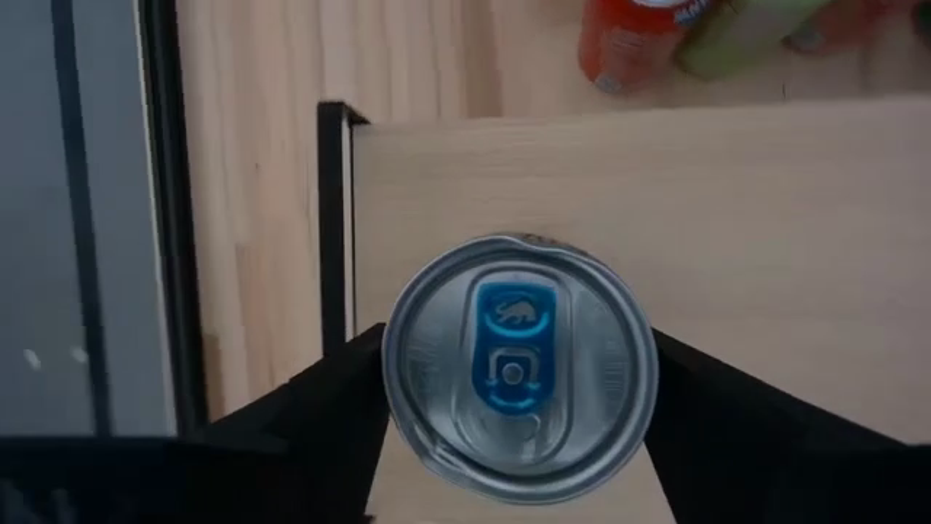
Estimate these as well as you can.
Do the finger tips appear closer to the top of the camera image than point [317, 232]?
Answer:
Nope
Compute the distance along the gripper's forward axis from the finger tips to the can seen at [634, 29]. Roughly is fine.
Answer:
17cm
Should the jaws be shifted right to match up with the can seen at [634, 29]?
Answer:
Yep
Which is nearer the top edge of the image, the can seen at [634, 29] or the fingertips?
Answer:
The can seen at [634, 29]
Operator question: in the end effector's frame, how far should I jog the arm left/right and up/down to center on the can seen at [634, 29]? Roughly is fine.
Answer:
Right: 7cm, up: 9cm
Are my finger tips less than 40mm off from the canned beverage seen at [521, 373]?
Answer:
Yep
